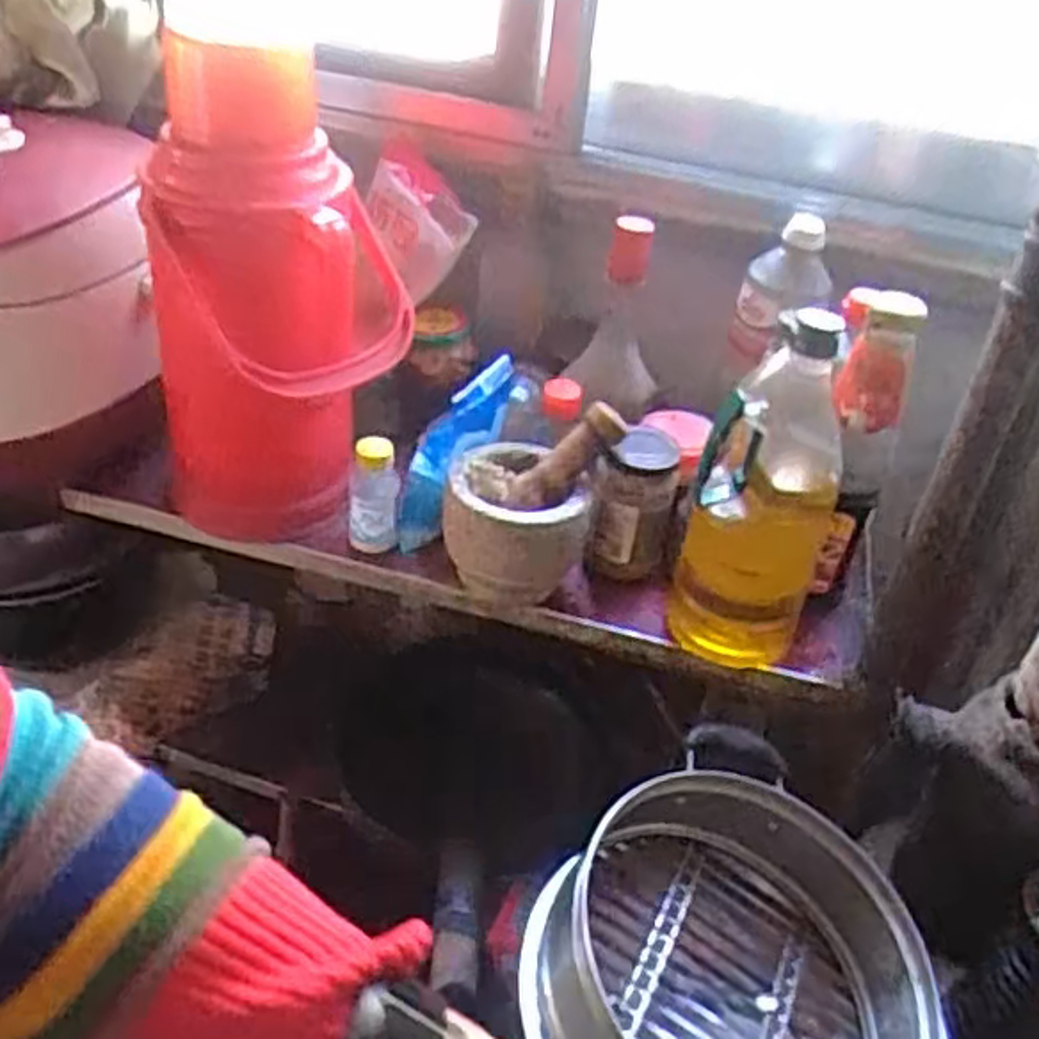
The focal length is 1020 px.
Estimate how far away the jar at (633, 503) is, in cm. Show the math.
Endpoints: (645, 425), (624, 583)
Physical size ≈ 13.1 cm
Size in pixels = √((645 - 624)² + (583 - 425)²) = 159 px
Depth = focal length · physical size / size in pixels = 1020 · 13.1 / 159 = 84.0 cm
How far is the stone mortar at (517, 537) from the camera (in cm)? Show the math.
Endpoints: (519, 442), (519, 604)
Physical size ≈ 13.2 cm
Size in pixels = 604 - 442 = 162 px
Depth = focal length · physical size / size in pixels = 1020 · 13.2 / 162 = 83.1 cm
